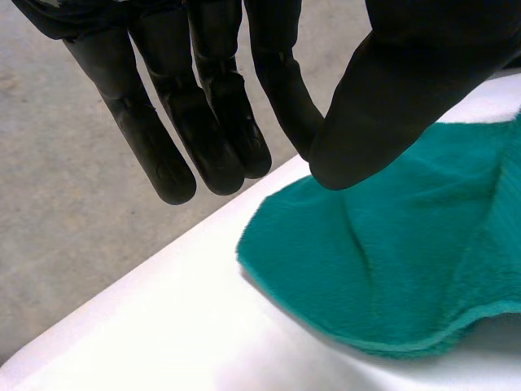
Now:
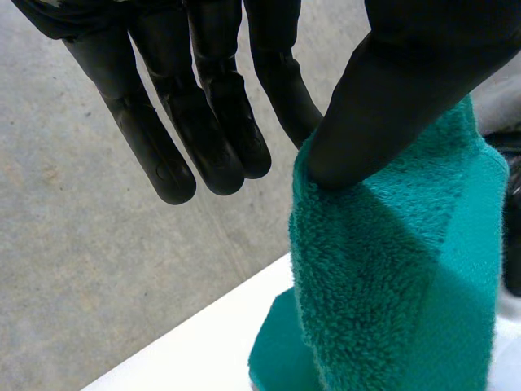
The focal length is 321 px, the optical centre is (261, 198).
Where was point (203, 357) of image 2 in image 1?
[195, 262]
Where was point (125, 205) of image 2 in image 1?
[99, 118]
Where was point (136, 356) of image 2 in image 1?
[130, 273]
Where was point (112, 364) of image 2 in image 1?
[107, 282]
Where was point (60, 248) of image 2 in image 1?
[34, 167]
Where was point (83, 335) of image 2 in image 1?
[73, 255]
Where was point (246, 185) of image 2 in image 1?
hidden
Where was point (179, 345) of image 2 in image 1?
[171, 258]
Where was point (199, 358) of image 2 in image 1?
[191, 263]
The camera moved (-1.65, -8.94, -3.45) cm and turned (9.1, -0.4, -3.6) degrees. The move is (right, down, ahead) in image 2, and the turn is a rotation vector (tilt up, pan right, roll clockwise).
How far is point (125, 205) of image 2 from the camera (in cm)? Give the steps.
Match in image 1: (99, 118)
Lens distortion: small
Corrected for the turn = (99, 118) rotated by (-9.1, 0.4, 3.6) degrees = (110, 161)
Shift in y = 161 - 205 = -44 px
Pixels from centre = 161 - 198 = -37 px
Depth = (focal length × move down - pixels from centre × move ahead) / shift = (321 × (-8.94) - (-37) × (-3.45)) / (-44) = (-2869.74 - 127.65) / (-44) = -2997.39 / (-44) = 68.1 cm
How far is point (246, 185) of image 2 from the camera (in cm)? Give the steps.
Match in image 1: hidden, so can't triangulate
Estimated depth ≈ 78.4 cm
